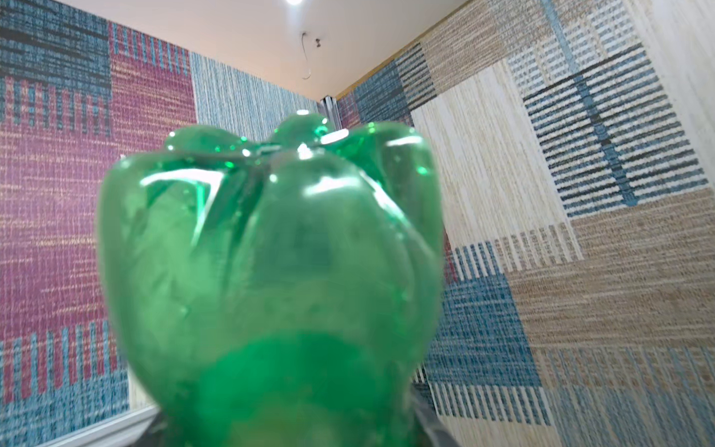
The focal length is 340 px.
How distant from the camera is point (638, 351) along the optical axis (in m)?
0.611

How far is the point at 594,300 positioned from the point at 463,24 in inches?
20.69

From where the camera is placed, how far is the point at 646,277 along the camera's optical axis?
59.9 cm

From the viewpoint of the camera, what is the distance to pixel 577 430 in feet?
2.167

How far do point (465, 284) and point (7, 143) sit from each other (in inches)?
30.77

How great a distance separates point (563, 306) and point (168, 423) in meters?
0.707

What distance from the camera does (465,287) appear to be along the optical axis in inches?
29.36

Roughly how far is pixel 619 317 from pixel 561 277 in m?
0.086

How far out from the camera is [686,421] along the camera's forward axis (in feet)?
1.936

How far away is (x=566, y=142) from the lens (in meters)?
0.637

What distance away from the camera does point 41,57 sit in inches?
14.57

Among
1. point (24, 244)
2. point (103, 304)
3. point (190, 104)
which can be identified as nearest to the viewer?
point (24, 244)

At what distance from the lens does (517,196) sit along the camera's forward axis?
683mm

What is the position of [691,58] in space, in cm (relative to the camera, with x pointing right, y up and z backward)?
(45.5, 21.9, -55.7)

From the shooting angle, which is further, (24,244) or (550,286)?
(550,286)

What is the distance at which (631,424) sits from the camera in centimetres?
62.3

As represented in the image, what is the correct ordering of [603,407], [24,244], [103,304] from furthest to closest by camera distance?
[603,407] > [103,304] > [24,244]

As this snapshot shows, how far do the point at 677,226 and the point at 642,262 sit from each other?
0.062 m

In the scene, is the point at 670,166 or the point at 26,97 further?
the point at 670,166

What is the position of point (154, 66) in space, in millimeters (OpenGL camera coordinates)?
(-346, 252, -506)

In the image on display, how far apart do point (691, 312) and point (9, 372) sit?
0.871 m

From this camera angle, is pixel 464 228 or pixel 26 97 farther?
pixel 464 228

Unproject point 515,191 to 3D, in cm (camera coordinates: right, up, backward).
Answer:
(28.0, 5.9, -68.3)
